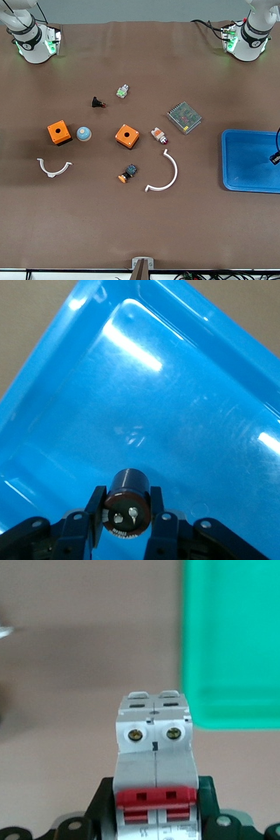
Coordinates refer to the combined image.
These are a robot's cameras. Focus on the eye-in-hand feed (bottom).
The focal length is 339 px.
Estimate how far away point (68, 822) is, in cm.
11.6
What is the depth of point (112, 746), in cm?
49.5
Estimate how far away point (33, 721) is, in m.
0.469
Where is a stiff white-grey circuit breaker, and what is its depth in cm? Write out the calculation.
Pixel: (154, 779)
Endpoints: (113, 781), (197, 775)
Apparent size = √((197 - 113)² + (781 - 775)²) = 84 px
Real size ≈ 3.5 cm
Depth = focal length × real size / apparent size = 339 × 3.5 / 84 = 14.1 cm
